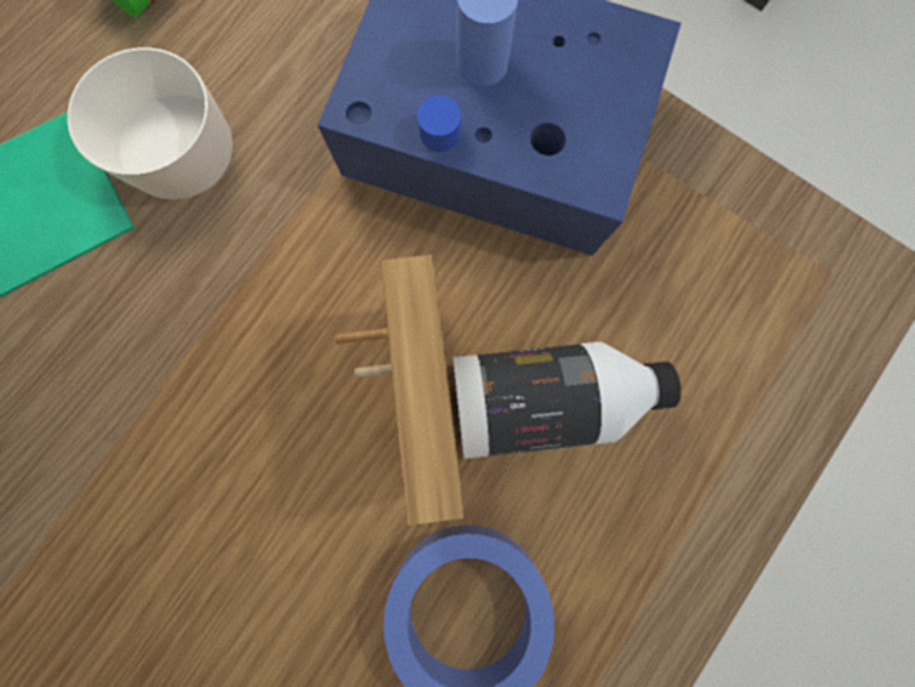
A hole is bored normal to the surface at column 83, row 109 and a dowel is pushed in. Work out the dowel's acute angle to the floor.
Approximately 4°.
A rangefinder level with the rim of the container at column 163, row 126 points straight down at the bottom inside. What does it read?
Approximately 4.1 cm.
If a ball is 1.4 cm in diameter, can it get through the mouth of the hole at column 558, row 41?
No.
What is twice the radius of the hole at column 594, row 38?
Approximately 0.9 cm.
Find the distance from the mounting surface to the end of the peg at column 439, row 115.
Approximately 1.7 cm.
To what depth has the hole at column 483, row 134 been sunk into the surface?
Approximately 0.6 cm.
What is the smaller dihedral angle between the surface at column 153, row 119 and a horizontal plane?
Approximately 0°.
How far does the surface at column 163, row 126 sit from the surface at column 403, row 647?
Approximately 40.5 cm.
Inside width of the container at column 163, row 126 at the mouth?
Approximately 9.0 cm.
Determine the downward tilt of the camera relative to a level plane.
Approximately 81°.
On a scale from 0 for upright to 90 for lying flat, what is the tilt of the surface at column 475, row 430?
Approximately 63°.
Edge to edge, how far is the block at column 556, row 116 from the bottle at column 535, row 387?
Approximately 7.0 cm.
